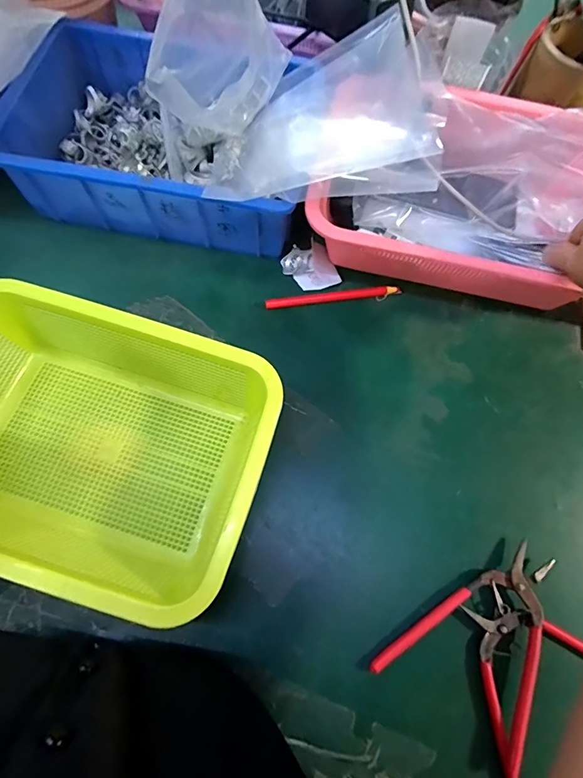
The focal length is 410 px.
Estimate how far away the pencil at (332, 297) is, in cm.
42.5
